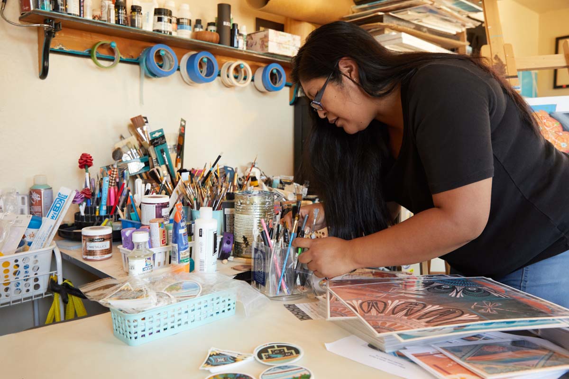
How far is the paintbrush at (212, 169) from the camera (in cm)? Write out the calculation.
Opposite edges: (221, 153), (201, 184)
Actual size across the line of sight ≈ 12.7 cm
Size in pixels = sqrt((221 - 201)^2 + (184 - 153)^2) = 37 px
Focal length ≈ 430 px
Distance = focal length * actual size / size in pixels = 430 * 12.7 / 37 = 147.6 cm
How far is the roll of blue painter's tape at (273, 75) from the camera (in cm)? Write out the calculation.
Opposite edges: (274, 62), (274, 91)
Actual size across the line of sight ≈ 13.6 cm
Size in pixels = 91 - 62 = 29 px
Distance = focal length * actual size / size in pixels = 430 * 13.6 / 29 = 201.7 cm
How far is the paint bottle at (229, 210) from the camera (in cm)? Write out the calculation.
Opposite edges: (228, 192), (228, 232)
Actual size across the line of sight ≈ 12.2 cm
Size in pixels = 232 - 192 = 40 px
Distance = focal length * actual size / size in pixels = 430 * 12.2 / 40 = 131.2 cm
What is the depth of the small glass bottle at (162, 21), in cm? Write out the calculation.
Opposite edges: (162, 8), (162, 33)
Actual size across the line of sight ≈ 9.5 cm
Size in pixels = 33 - 8 = 25 px
Distance = focal length * actual size / size in pixels = 430 * 9.5 / 25 = 163.4 cm
